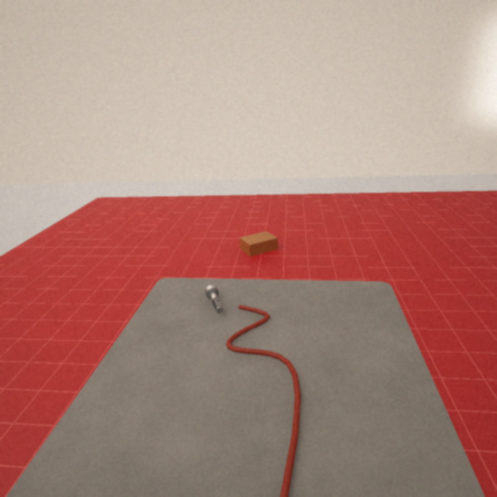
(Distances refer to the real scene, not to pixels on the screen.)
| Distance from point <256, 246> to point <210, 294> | 13.8cm |
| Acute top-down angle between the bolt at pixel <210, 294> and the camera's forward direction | 15 degrees |
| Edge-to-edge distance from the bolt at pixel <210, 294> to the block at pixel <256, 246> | 11.5cm |
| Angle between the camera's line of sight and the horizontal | 24 degrees |
